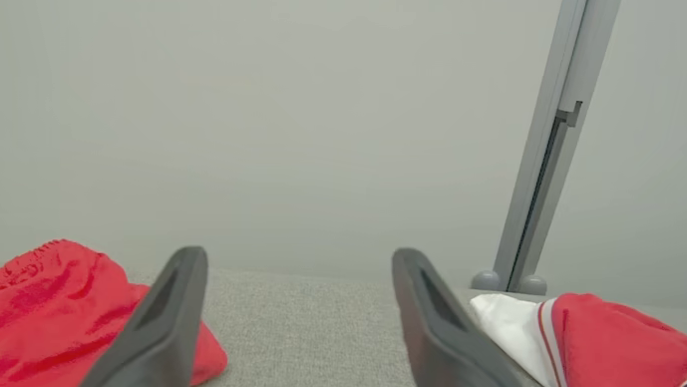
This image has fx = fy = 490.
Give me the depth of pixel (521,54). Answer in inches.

25.6

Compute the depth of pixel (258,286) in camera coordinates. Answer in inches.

16.7

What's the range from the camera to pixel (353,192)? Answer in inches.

28.2

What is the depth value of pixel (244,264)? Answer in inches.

29.7

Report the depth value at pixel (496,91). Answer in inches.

26.3

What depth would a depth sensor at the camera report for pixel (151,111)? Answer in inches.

26.7

